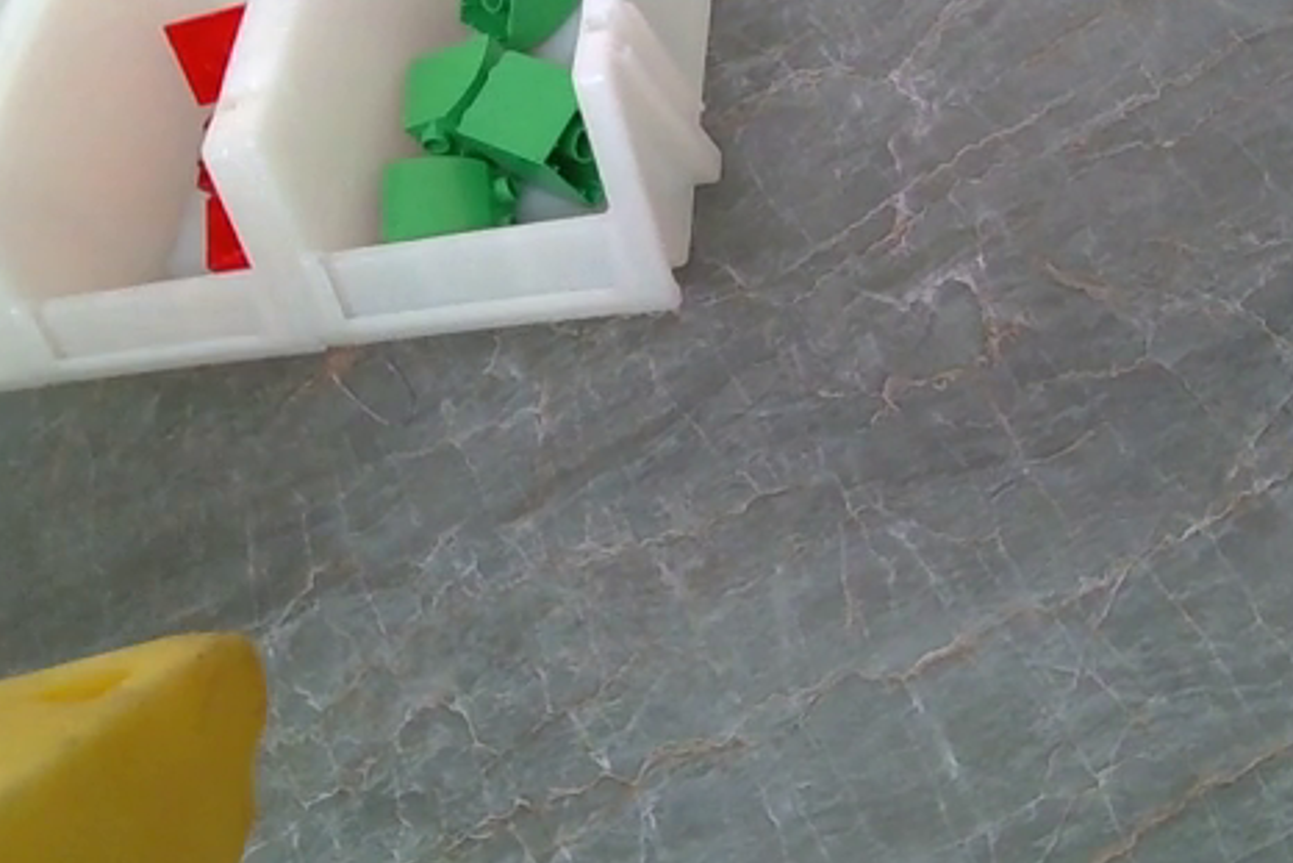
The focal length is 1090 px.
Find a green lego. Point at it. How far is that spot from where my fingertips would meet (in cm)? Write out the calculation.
Where the fingertips would meet: pixel (814, 690), depth ≈ 9.3 cm
Green lego: pixel (431, 195), depth ≈ 33.9 cm
Forward = object depth − fingertip depth = 33.9 − 9.3 = 24.6 cm
Right of the fingertips ≈ -11.9 cm
Down from the fingertips ≈ -6.2 cm
Straight-line distance = √(forward² + right² + down²) = √(24.6² + (-11.9)² + (-6.2)²) = 28.0 cm
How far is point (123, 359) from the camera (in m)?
0.346
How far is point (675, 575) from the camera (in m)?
0.291
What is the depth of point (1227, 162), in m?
0.289
